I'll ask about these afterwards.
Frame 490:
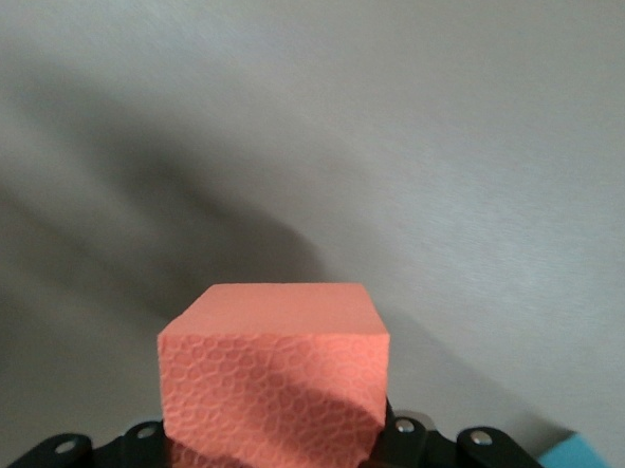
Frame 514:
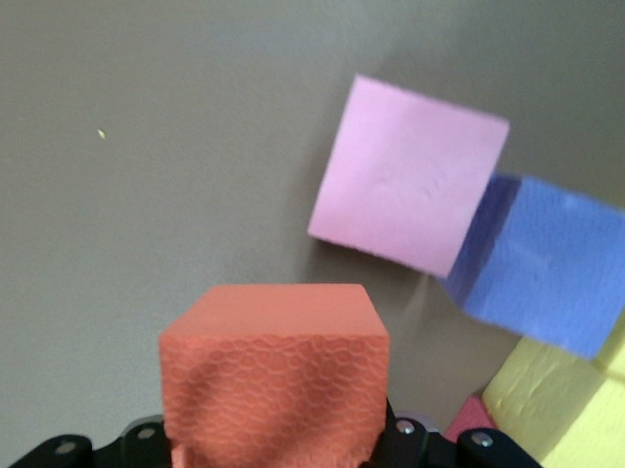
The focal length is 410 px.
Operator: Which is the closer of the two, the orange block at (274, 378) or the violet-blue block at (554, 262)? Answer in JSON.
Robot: {"estimate": "orange block"}
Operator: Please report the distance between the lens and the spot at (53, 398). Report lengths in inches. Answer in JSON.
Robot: {"estimate_in": 10.4}
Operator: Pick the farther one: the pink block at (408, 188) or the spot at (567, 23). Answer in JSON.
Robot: {"estimate": "spot at (567, 23)"}
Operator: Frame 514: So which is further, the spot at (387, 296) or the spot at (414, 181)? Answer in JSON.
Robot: {"estimate": "spot at (387, 296)"}
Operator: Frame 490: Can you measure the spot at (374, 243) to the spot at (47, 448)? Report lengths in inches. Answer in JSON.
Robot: {"estimate_in": 6.3}
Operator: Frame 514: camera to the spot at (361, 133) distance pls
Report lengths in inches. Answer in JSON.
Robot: {"estimate_in": 5.9}
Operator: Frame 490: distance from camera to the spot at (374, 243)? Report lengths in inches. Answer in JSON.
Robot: {"estimate_in": 8.5}
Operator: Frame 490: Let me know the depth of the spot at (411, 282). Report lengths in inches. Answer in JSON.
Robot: {"estimate_in": 8.5}
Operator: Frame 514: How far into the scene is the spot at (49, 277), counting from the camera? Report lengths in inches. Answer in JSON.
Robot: {"estimate_in": 9.6}
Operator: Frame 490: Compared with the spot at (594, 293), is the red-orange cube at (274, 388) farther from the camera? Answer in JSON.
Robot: {"estimate": false}
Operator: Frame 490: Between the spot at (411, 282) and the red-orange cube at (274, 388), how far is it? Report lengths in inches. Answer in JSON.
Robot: {"estimate_in": 5.1}
